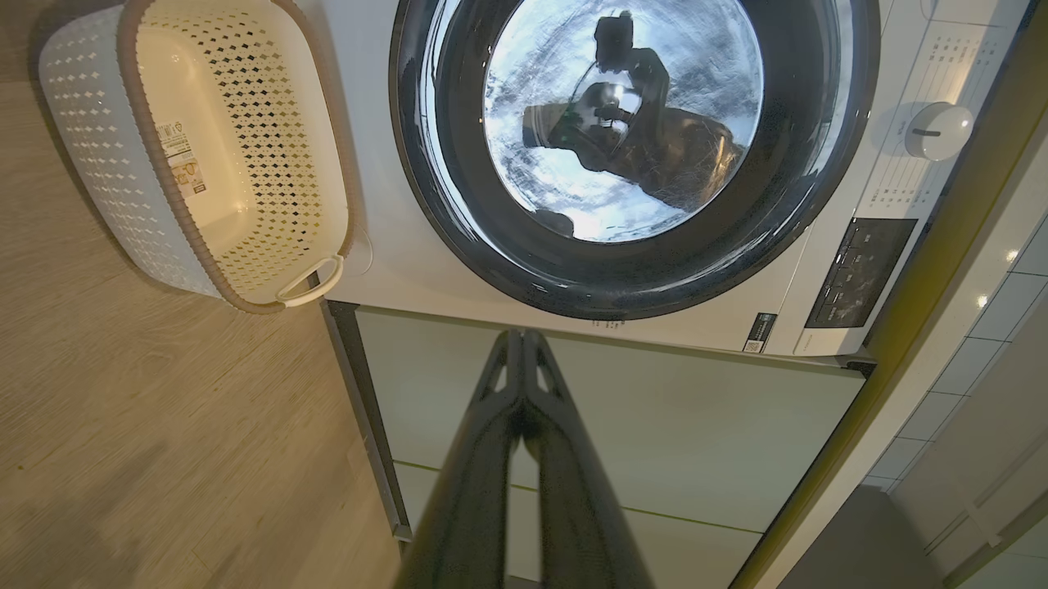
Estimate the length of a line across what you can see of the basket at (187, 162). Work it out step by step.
Physical span: about 25.0 cm
Opposite edges: (94, 201), (328, 104)
Span in the image = sqrt((328 - 94)^2 + (201 - 104)^2) = 253 px
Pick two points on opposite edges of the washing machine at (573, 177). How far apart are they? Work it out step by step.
Physical span: about 70.7 cm
Opposite edges: (359, 177), (947, 177)
Span in the image = 947 - 359 = 588 px
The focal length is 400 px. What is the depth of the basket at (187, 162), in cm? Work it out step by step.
Depth = focal length * physical span / span in the image = 400 * 25.0 / 253 = 39.5 cm
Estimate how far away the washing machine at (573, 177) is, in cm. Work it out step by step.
Depth = focal length * physical span / span in the image = 400 * 70.7 / 588 = 48.1 cm
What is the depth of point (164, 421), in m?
0.458
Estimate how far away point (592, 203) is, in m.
0.506
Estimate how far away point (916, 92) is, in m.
0.381
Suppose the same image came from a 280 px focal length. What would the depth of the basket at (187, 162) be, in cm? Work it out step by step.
Depth = focal length * physical span / span in the image = 280 * 25.0 / 253 = 27.7 cm
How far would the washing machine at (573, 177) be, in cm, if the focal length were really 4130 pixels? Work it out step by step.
Depth = focal length * physical span / span in the image = 4130 * 70.7 / 588 = 496.6 cm
